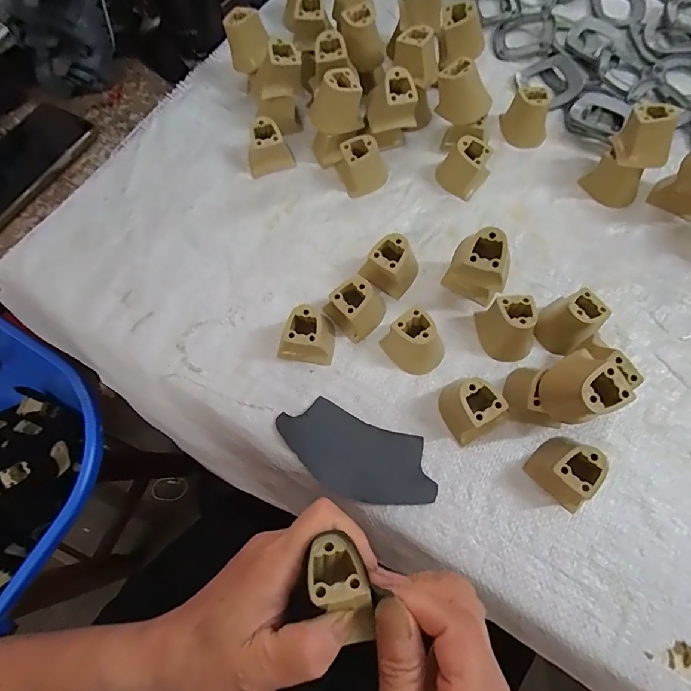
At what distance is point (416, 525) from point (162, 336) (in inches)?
9.84

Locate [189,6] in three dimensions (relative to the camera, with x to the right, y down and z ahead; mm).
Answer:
(-163, -355, 443)

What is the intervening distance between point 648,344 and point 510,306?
124 mm

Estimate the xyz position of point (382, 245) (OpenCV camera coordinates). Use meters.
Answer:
(0.030, -0.082, 0.347)

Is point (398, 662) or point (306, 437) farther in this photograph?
point (306, 437)

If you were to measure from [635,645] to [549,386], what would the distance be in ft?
0.564

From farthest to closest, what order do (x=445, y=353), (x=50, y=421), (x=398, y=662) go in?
(x=50, y=421) → (x=445, y=353) → (x=398, y=662)

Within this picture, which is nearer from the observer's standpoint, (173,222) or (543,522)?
(543,522)

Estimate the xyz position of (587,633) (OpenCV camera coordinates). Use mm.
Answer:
(157, 187, 275)

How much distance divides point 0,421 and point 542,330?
0.633 meters

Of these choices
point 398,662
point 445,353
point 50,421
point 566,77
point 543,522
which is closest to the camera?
point 398,662

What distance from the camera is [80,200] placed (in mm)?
410

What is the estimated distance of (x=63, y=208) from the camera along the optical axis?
407 millimetres

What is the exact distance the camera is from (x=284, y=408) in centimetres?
32.9

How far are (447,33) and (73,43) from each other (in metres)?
0.366

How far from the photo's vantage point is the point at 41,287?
1.247ft

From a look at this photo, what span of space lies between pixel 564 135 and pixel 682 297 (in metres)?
0.197

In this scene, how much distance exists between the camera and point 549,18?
464 millimetres

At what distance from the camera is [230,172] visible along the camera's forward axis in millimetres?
425

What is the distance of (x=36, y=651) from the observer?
0.229 meters

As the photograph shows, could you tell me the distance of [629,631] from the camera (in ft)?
0.899

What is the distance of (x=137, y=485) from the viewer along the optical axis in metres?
0.838
